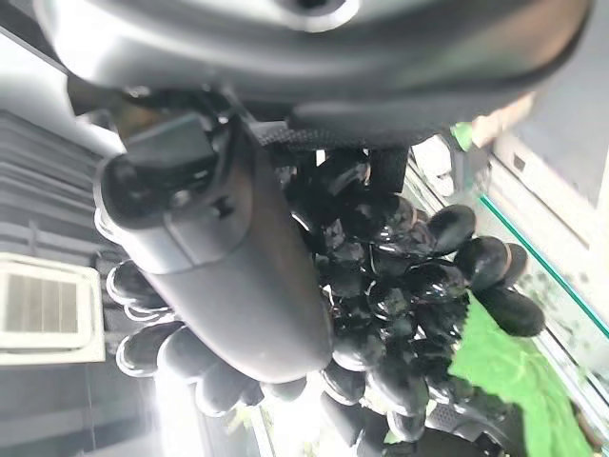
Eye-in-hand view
The surface at <493, 394>: how much farther than the surface at <219, 182>, in m? Answer in JSON. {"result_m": 0.105}
From this vantage point, how far off is the surface at <542, 406>, in m? Answer in JSON. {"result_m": 0.172}
the depth at the surface at <98, 194>, in m? Answer in JSON. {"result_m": 0.063}
